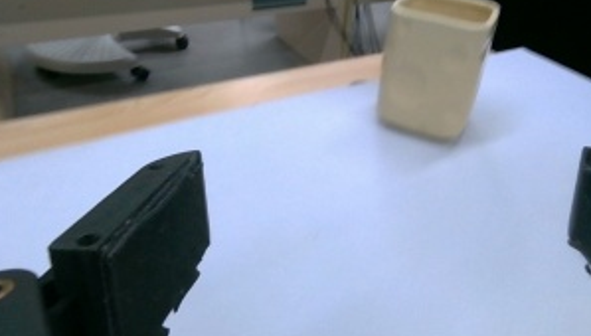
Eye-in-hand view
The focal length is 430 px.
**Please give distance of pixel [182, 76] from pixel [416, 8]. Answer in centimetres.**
About 155.2 cm

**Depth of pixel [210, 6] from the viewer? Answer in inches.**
About 55.6 in

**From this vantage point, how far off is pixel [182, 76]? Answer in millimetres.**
About 1794 mm

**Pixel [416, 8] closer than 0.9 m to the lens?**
Yes

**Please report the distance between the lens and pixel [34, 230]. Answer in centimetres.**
About 29.1 cm

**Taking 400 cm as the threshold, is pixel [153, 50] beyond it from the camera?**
No

